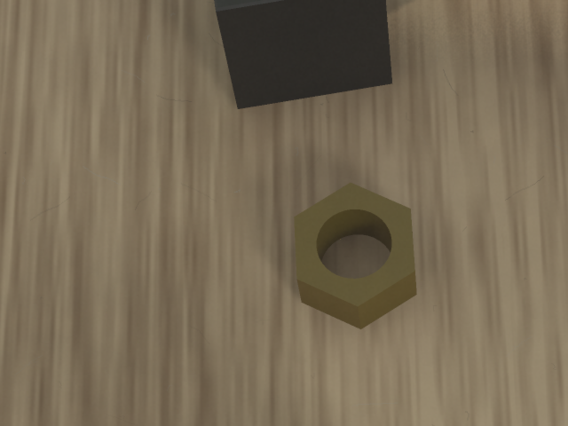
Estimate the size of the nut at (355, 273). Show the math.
True span ≈ 4.8 cm
Edges: (349, 183), (359, 328)
Span in the image = √((359 - 349)² + (328 - 183)²) = 145 px
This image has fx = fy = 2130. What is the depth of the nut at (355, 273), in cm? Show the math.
Distance from the camera = focal length × true span / span in the image = 2130 × 4.8 / 145 = 70.5 cm
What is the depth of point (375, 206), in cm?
70.0
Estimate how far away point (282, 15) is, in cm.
68.8
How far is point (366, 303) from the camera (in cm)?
68.8
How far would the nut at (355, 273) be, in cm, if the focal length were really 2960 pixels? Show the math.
Distance from the camera = focal length × true span / span in the image = 2960 × 4.8 / 145 = 98.0 cm
